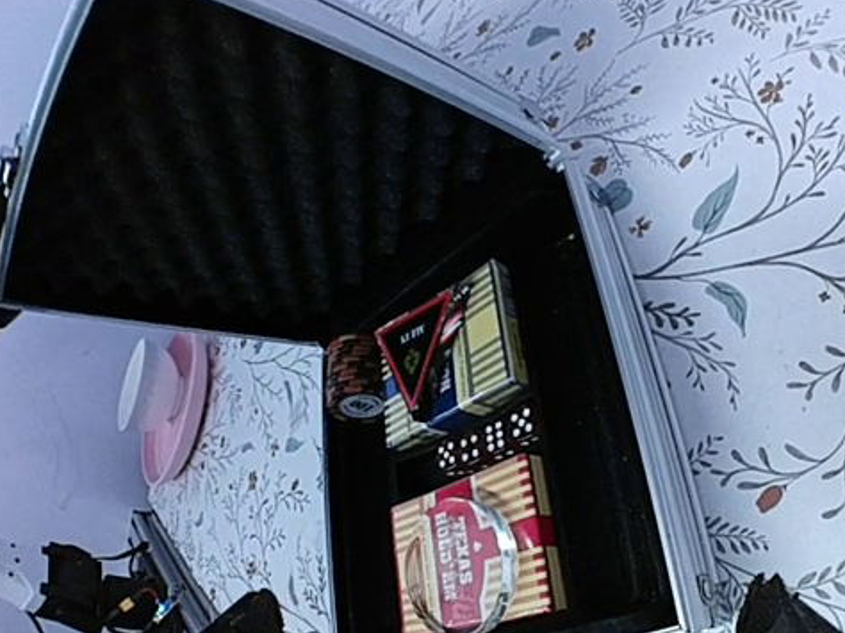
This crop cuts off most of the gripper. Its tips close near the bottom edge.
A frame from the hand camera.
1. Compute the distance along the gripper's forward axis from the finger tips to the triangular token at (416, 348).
20.2 cm.
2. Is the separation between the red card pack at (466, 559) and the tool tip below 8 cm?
No.
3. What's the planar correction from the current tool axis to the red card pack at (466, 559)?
1.7 cm left, then 10.6 cm down.
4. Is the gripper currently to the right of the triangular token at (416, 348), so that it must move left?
Yes.
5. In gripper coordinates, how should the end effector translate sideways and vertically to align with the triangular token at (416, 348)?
4.4 cm left, then 5.5 cm down.
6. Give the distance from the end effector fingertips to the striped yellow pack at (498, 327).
18.3 cm.
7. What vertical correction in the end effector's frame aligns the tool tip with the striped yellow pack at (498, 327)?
3.2 cm down.
